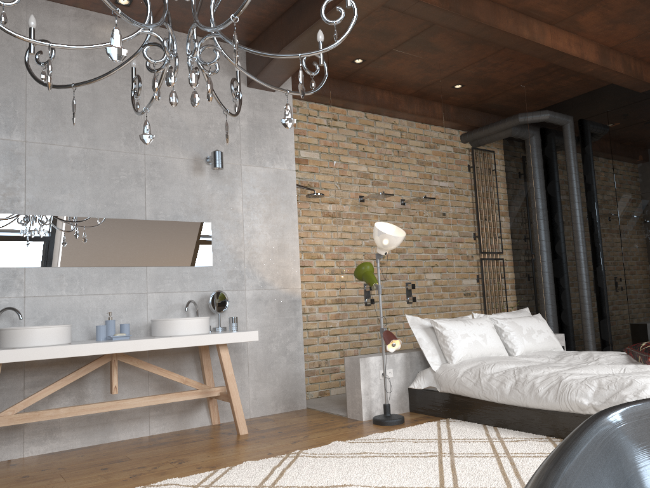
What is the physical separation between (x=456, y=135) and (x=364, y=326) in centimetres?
231

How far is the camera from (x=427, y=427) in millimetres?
4106

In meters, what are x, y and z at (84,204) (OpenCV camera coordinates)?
(-1.83, -0.30, 4.30)

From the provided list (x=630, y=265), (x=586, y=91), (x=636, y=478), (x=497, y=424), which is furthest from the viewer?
(x=586, y=91)

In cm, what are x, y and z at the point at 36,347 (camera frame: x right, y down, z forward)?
(-179, 64, 350)

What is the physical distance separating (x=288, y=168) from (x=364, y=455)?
286 cm

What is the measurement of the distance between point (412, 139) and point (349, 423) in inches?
107

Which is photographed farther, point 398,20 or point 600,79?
point 600,79

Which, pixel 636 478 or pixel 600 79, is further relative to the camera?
pixel 600 79

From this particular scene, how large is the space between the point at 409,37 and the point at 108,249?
10.7 ft

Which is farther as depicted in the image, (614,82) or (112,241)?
(614,82)

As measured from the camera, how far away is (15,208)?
403 cm

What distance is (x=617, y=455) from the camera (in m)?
1.58

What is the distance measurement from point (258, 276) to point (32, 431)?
2.10 meters

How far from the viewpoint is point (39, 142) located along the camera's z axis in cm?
417

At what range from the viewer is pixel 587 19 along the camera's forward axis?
5.06 meters

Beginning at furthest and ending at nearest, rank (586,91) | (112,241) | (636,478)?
(586,91) → (112,241) → (636,478)

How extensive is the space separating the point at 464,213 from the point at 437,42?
66.7 inches

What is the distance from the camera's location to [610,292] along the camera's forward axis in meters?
6.63

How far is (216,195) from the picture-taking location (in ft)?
16.1

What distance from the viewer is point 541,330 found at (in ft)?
17.4

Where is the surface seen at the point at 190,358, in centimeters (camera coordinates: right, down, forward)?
(-110, 94, 462)

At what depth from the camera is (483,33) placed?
15.6 ft
